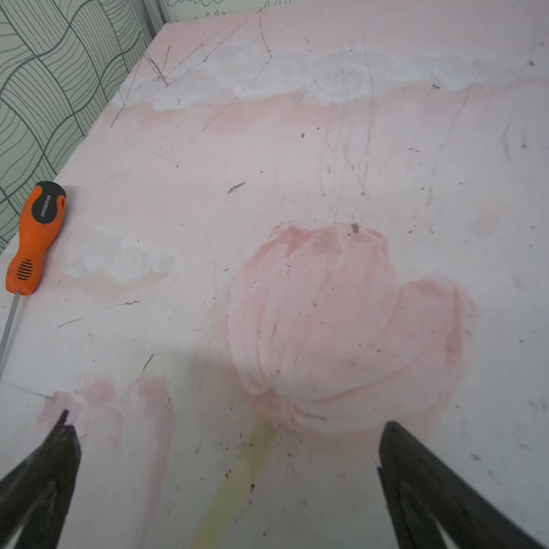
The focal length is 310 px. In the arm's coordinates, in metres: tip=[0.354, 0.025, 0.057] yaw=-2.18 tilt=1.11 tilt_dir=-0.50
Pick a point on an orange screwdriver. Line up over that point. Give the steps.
Orange screwdriver: at (37, 238)
Spot straight below the gripper: (254, 459)
Gap right in the picture ≈ -0.144 m
Gap up in the picture ≈ 0.128 m
Picture right, in the arm's axes = (cos(yaw), sin(yaw)) = (cos(-2.18), sin(-2.18)) = (-0.572, -0.820)
Picture up, in the arm's axes = (-sin(yaw), cos(yaw)) = (0.820, -0.572)
Move = gap right × picture right + gap up × picture up = -0.144 × (-0.572, -0.820) + 0.128 × (0.820, -0.572) = (0.187, 0.045) m
Goal = tip + move = (0.354, 0.025) + (0.187, 0.045) = (0.541, 0.070) m
Distance to move = √(0.187² + 0.045²) = 0.192 m
Lined up to begin with (within 0.02 m)? 0.192 ≥ 0.02, so no
